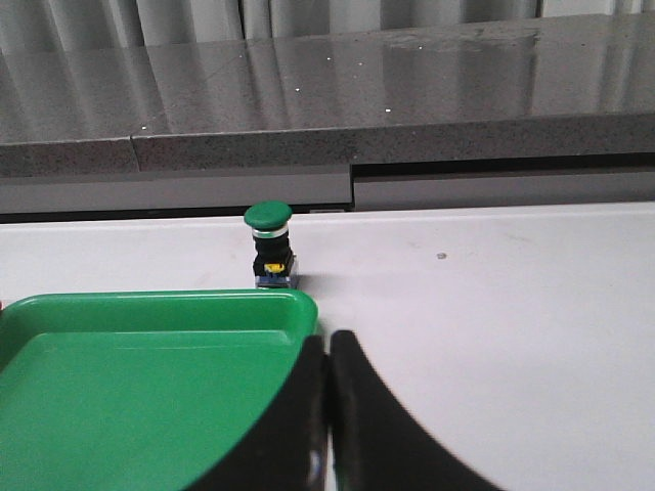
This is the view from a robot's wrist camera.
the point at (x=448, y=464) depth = 65 mm
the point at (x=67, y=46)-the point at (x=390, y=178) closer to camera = The point at (x=390, y=178)
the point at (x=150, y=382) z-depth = 357 mm
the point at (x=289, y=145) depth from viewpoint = 513 mm
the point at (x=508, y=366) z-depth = 342 mm
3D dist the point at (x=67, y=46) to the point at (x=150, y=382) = 994 mm
